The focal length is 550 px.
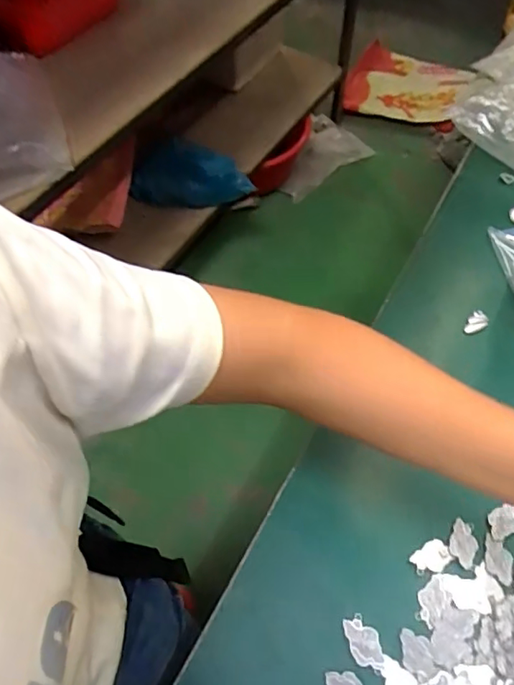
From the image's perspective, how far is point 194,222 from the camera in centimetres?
130.3

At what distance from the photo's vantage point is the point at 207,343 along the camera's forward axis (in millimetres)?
305

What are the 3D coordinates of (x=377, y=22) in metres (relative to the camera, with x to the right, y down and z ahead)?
(0.399, -1.062, 1.812)

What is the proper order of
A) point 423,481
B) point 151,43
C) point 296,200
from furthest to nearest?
point 296,200 → point 151,43 → point 423,481

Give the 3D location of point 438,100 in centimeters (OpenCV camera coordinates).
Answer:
(56.9, -75.8, 170.6)

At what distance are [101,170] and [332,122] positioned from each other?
75.0 centimetres

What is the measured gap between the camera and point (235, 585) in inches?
16.68

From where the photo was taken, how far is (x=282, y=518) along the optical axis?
1.469ft

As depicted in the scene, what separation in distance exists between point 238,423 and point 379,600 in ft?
2.486

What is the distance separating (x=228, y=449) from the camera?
1.190 meters

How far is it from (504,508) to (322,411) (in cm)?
22.3

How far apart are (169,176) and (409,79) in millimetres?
939

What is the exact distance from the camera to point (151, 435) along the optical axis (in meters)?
1.222

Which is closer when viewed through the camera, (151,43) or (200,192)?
(151,43)

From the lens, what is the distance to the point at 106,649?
0.469 m

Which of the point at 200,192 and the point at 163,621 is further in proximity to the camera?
the point at 200,192

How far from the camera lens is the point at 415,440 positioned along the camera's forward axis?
310 mm

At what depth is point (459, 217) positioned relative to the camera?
0.640 m

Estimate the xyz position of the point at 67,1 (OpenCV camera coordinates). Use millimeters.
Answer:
(-315, -565, 904)

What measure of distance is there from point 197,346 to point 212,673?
0.842 ft

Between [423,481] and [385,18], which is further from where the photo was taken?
[385,18]

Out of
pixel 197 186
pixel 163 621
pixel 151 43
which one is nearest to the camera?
pixel 163 621

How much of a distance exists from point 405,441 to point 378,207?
144.7 centimetres
